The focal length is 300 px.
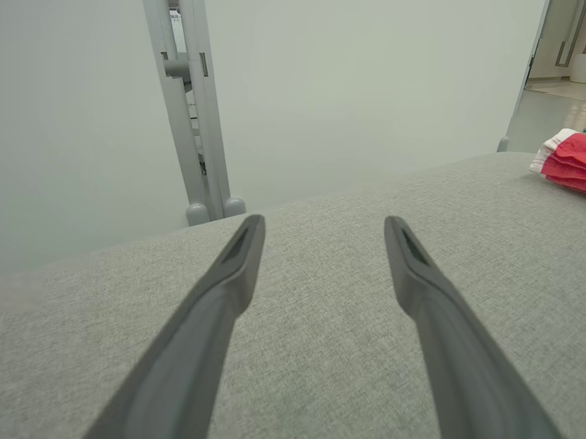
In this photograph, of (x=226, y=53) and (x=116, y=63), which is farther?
(x=226, y=53)

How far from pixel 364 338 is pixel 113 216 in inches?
20.14

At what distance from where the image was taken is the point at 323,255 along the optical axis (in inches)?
9.10

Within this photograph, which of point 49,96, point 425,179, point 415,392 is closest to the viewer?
point 415,392

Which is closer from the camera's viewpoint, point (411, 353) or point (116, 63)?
point (411, 353)

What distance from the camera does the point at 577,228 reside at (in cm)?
25.1

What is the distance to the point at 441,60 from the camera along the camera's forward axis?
0.65 m

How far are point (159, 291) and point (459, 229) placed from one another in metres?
0.24

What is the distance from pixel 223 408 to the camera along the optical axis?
0.14m

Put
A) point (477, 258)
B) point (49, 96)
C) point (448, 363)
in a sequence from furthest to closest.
point (49, 96) > point (477, 258) > point (448, 363)

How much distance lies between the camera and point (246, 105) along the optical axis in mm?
525

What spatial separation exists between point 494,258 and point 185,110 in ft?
1.59

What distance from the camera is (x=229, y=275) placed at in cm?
7.8

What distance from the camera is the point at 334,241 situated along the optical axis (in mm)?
248

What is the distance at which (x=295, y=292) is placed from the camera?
197 millimetres

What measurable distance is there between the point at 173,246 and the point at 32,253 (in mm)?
405

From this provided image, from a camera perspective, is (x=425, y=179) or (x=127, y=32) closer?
(x=425, y=179)

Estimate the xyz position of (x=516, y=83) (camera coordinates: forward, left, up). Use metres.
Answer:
(0.796, -0.654, 0.398)

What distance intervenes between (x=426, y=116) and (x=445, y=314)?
0.76 meters

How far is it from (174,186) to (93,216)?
0.454ft

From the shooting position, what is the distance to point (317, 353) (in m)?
0.16

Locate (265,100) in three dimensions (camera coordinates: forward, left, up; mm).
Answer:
(535, 49, 215)

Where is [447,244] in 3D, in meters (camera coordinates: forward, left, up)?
(0.236, -0.127, -0.020)
